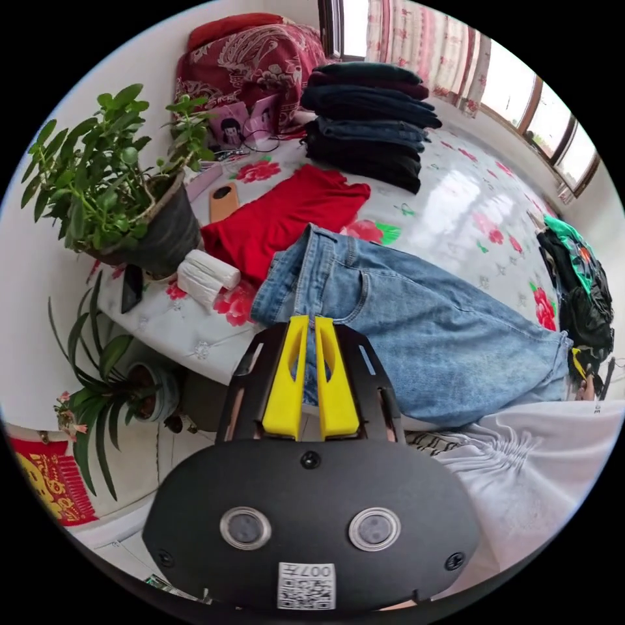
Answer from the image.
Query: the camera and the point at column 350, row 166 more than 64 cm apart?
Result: No
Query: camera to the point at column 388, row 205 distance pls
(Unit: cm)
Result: ~40.2 cm
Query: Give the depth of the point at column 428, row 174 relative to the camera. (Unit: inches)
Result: ~18.4 in
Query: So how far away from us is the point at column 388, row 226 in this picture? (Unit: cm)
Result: ~37.8 cm
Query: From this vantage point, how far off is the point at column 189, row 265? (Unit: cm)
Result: ~32.5 cm
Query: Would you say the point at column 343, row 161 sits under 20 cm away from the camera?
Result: No
